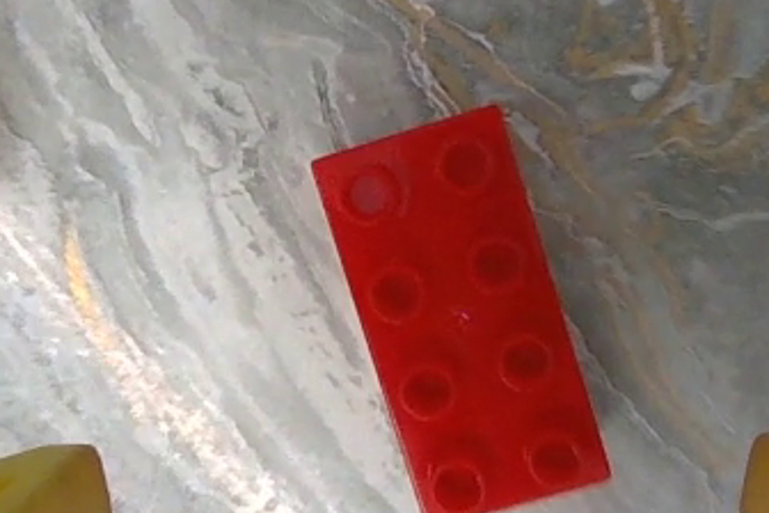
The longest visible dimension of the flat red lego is 2.5 inches.
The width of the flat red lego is 1.2 inches.
